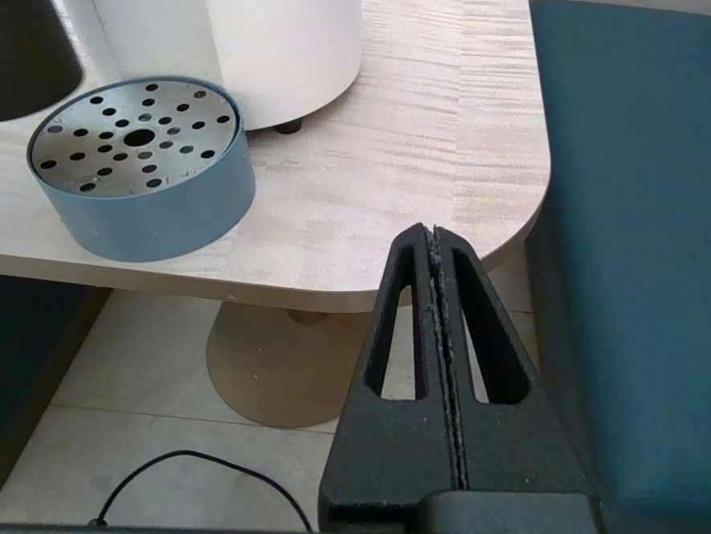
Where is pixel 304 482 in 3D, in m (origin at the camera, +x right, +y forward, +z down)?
(-0.085, 0.892, 0.371)

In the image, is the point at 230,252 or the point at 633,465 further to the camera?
the point at 633,465

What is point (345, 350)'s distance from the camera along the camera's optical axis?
104.6 cm

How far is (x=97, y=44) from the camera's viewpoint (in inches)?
12.97

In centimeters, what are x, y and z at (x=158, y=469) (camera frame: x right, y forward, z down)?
(-34.4, 92.2, 35.5)

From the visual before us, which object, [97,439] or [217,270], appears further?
[97,439]

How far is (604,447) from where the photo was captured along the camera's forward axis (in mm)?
561

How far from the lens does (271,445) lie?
936mm

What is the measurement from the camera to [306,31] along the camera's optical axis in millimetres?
339

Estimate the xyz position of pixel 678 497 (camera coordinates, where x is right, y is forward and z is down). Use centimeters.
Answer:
(32.9, 50.4, 23.4)

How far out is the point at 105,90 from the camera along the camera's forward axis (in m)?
0.34

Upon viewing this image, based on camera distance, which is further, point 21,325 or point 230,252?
point 21,325

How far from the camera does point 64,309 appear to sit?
3.235ft

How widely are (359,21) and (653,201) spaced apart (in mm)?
565

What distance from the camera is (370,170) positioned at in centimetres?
35.5

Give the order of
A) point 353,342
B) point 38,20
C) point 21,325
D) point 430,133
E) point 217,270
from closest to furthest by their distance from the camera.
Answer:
point 38,20
point 217,270
point 430,133
point 21,325
point 353,342

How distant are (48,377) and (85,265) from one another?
0.81 meters

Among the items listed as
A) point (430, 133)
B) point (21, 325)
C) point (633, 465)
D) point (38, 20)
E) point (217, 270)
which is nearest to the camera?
point (38, 20)

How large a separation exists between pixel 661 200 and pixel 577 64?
0.40 meters

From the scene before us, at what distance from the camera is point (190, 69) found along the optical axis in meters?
0.34

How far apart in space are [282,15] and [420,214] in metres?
0.15

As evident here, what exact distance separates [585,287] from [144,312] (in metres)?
0.90

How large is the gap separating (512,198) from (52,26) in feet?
0.88
